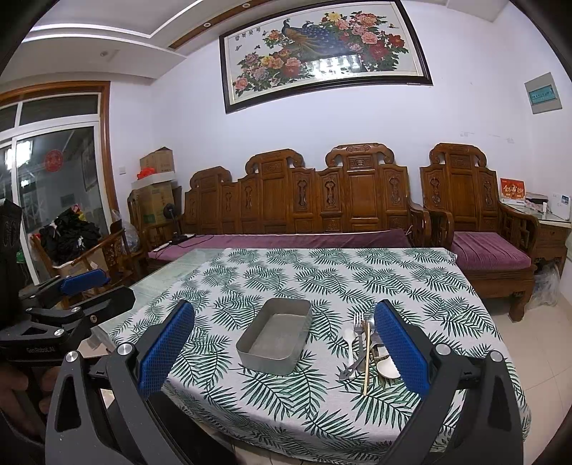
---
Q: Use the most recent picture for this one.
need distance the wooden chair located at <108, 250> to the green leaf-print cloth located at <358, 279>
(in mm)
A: 1456
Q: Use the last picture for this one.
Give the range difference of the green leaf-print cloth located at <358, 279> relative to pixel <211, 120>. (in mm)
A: -1154
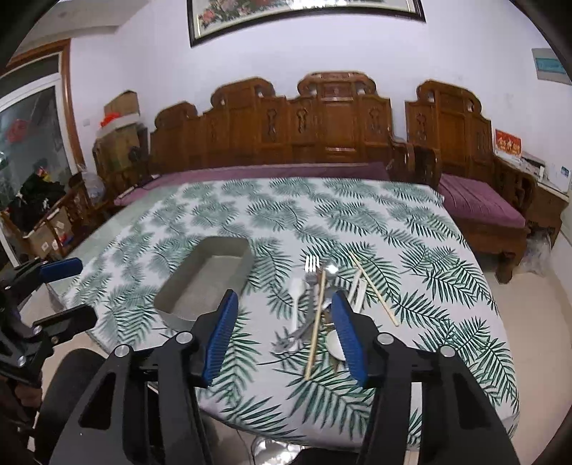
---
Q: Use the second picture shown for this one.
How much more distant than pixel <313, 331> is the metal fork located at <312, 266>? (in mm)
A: 124
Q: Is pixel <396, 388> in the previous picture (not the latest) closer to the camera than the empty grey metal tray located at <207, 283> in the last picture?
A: yes
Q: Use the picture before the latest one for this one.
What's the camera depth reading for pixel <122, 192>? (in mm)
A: 1917
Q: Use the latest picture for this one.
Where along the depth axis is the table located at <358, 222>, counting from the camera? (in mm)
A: 544
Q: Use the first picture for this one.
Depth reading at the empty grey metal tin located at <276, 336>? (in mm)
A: 500
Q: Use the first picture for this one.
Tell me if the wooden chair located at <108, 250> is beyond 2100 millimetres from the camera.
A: no
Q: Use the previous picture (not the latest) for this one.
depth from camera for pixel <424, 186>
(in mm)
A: 1339
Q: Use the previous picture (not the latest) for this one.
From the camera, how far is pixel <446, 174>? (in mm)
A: 1243
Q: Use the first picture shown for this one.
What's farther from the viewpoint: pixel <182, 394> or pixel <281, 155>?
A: pixel <281, 155>
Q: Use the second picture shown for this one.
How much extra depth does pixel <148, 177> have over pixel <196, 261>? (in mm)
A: 1328
